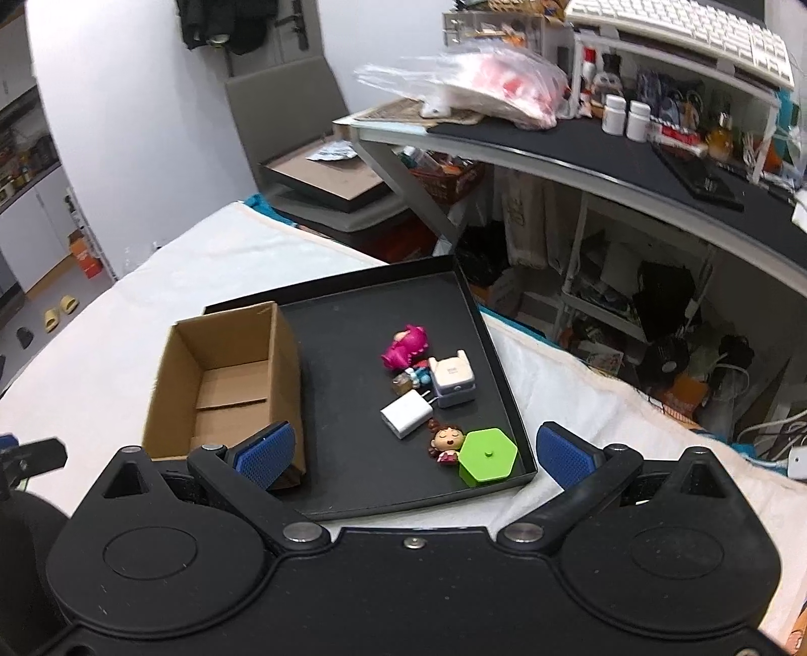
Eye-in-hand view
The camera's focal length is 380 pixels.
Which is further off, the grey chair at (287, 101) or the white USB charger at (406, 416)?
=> The grey chair
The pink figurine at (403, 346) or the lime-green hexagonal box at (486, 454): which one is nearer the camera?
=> The lime-green hexagonal box
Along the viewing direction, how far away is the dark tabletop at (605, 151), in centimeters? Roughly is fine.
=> 37 cm
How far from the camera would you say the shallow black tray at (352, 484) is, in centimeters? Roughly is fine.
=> 36 cm
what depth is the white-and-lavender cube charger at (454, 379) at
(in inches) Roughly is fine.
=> 15 in
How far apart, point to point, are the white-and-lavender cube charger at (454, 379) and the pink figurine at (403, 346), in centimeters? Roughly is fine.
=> 8 cm
